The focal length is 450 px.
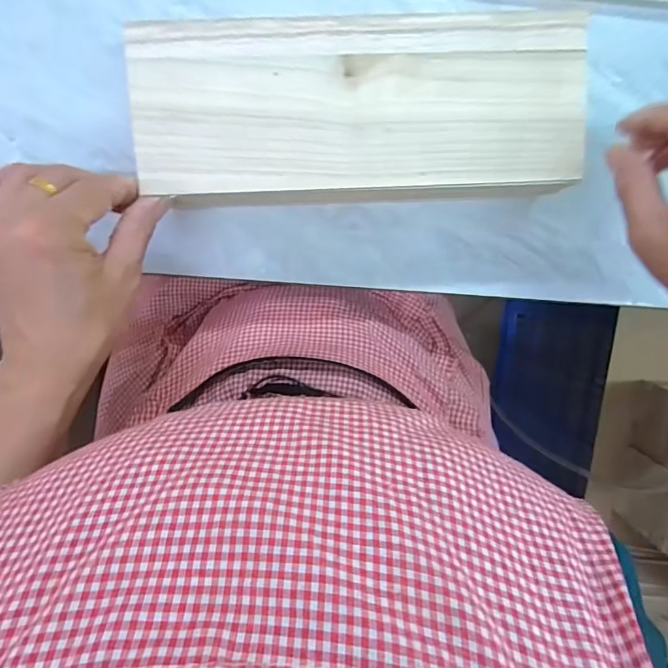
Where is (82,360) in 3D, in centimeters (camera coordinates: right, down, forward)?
(-13.9, 1.4, 24.6)

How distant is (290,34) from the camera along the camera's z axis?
0.266m

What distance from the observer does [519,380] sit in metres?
0.964

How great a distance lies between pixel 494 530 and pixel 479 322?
976 mm

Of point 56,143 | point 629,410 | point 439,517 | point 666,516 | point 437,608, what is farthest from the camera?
point 629,410

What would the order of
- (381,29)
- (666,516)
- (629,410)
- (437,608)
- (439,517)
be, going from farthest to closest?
(629,410), (666,516), (381,29), (439,517), (437,608)

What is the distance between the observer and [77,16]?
317 millimetres

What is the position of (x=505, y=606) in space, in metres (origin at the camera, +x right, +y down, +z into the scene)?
(0.053, 0.084, 0.139)

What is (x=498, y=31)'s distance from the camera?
27.2cm

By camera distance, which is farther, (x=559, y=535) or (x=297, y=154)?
(x=297, y=154)

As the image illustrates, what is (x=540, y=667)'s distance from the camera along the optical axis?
0.420 ft

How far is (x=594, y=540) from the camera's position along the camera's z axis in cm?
17.3

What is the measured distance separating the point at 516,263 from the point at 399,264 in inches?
3.72

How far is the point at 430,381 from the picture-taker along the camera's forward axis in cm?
37.8

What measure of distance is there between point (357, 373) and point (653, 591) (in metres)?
0.538

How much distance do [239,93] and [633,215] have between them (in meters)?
0.244

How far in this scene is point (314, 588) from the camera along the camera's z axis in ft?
0.428

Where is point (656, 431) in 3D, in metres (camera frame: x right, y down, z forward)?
(0.447, 0.135, 0.629)

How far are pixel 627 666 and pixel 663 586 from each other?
1.938 ft

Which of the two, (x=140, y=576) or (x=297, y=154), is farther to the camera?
(x=297, y=154)

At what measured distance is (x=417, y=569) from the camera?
13.7 cm

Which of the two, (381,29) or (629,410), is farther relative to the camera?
(629,410)

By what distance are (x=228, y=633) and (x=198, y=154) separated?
0.832 feet
